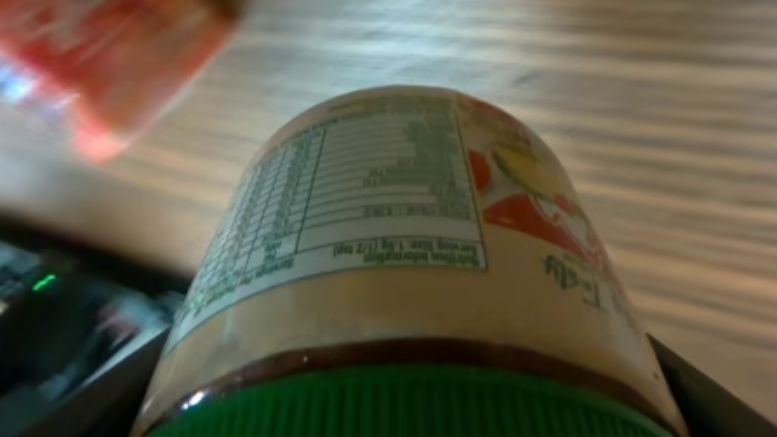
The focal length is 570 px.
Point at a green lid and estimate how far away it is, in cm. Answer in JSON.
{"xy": [411, 411], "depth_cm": 5.1}
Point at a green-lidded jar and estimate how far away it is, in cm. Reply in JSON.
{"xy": [407, 324], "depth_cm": 5.8}
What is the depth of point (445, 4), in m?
0.137
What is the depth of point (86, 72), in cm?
14.2
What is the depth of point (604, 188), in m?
0.160
